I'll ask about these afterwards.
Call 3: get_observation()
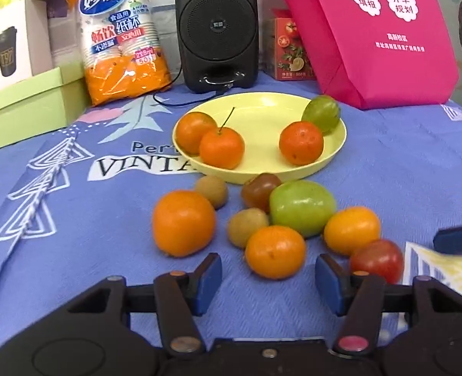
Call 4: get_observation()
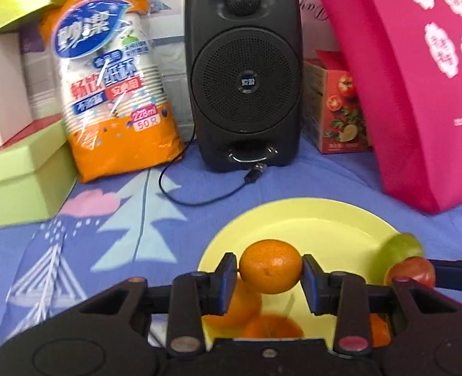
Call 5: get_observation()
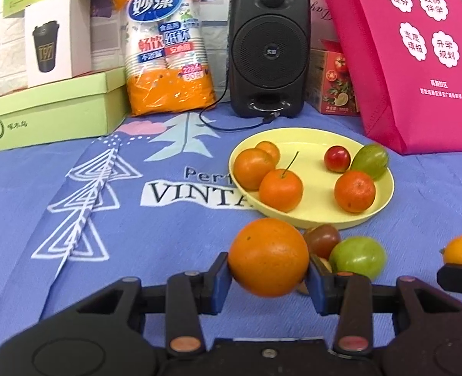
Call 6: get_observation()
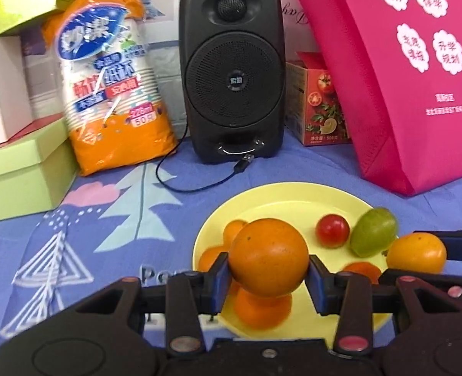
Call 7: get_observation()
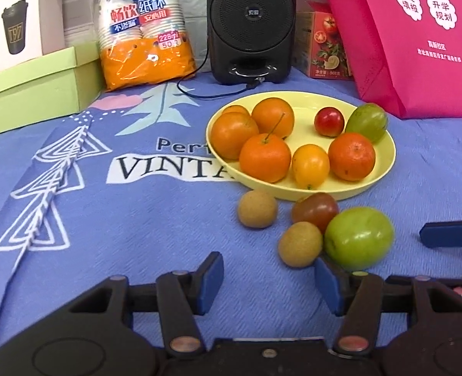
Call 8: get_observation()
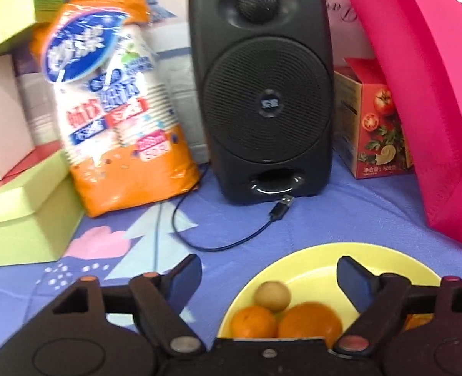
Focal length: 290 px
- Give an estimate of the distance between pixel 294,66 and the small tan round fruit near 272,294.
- about 18.6 cm
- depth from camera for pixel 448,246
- about 20.5 cm
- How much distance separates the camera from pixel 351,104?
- about 28.5 cm
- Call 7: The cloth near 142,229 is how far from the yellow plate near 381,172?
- about 19.9 cm
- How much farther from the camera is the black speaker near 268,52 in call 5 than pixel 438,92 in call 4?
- 16.2 cm
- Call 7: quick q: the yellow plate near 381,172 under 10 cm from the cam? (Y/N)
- N
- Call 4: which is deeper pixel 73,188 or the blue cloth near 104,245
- pixel 73,188
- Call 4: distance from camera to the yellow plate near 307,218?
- about 26.9 cm
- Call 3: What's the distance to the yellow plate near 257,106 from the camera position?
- about 36.8 cm
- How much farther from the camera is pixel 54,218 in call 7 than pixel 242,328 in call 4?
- 2.6 cm
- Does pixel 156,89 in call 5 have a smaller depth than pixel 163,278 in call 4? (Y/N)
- N
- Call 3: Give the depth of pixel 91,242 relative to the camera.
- about 19.4 cm
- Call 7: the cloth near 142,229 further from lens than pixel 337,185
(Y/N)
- N
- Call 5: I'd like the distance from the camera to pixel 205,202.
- about 27.4 cm
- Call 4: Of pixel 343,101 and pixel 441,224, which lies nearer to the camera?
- pixel 441,224
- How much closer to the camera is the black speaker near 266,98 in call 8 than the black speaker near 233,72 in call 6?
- 7.7 cm
